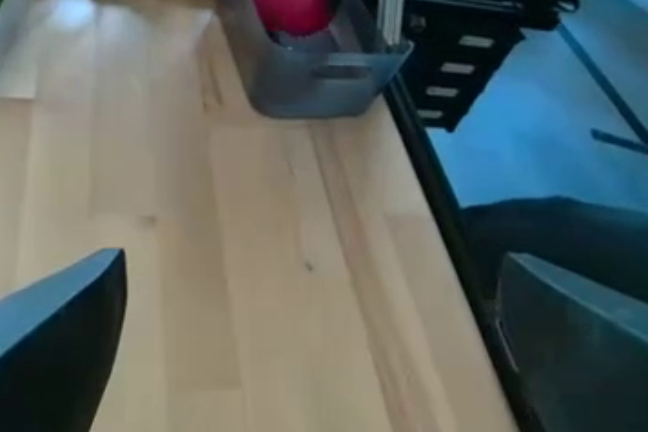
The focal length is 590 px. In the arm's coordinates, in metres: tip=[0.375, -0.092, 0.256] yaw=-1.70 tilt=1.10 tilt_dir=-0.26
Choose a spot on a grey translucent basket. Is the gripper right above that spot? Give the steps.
Grey translucent basket: pixel (316, 77)
Going straight down, the gripper lands: below the picture
Offset right in the picture: about 0.100 m
Offset up in the picture: about 0.337 m
Picture right, in the arm's axes = (cos(yaw), sin(yaw)) = (cos(-1.70), sin(-1.70)) = (-0.129, -0.992)
Picture up, in the arm's axes = (-sin(yaw), cos(yaw)) = (0.992, -0.129)
Move = offset right * picture right + offset up * picture up = 0.100 * (-0.129, -0.992) + 0.337 * (0.992, -0.129) = (0.321, -0.143) m
Goal = tip + move = (0.375, -0.092) + (0.321, -0.143) = (0.696, -0.235) m
Length of the move = sqrt(0.321^2 + (-0.143)^2) = 0.351 m
Lined up (within 0.02 m)? 0.351 >= 0.02, so no
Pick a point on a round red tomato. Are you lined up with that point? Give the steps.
Round red tomato: pixel (291, 2)
Going straight down, the gripper lands: below the picture
Offset right in the picture: about 0.073 m
Offset up in the picture: about 0.397 m
Picture right, in the arm's axes = (cos(yaw), sin(yaw)) = (cos(-1.70), sin(-1.70)) = (-0.129, -0.992)
Picture up, in the arm's axes = (-sin(yaw), cos(yaw)) = (0.992, -0.129)
Move = offset right * picture right + offset up * picture up = 0.073 * (-0.129, -0.992) + 0.397 * (0.992, -0.129) = (0.384, -0.124) m
Goal = tip + move = (0.375, -0.092) + (0.384, -0.124) = (0.759, -0.216) m
Length of the move = sqrt(0.384^2 + (-0.124)^2) = 0.404 m
Lined up (within 0.02 m)? 0.404 >= 0.02, so no
